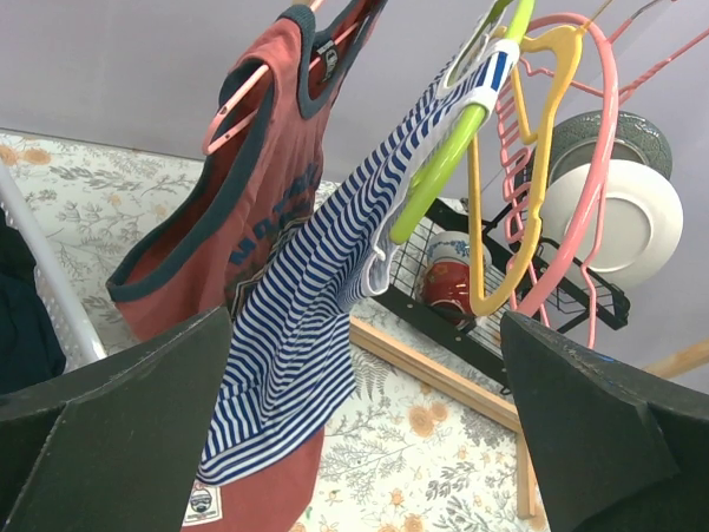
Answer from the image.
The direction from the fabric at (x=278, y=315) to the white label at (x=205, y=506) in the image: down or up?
down
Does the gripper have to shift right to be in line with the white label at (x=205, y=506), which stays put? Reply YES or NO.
NO
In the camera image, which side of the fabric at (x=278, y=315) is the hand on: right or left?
right
